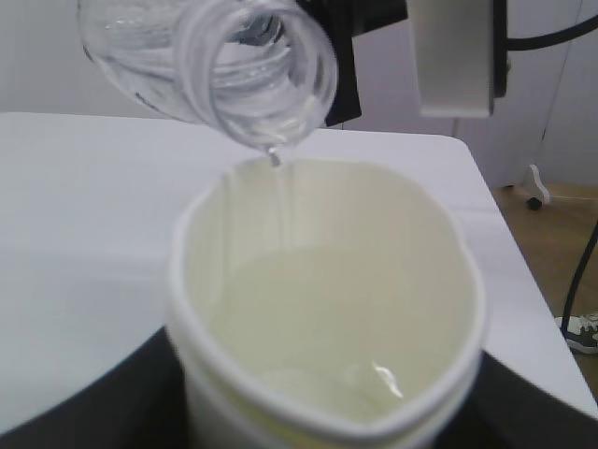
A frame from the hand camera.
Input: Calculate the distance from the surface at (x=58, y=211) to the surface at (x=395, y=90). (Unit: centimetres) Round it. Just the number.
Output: 128
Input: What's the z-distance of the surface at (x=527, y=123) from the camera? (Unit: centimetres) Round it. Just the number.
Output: 163
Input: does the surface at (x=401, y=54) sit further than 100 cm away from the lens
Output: Yes
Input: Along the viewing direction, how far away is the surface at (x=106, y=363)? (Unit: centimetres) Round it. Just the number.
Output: 25
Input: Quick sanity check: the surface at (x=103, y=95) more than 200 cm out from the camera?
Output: No
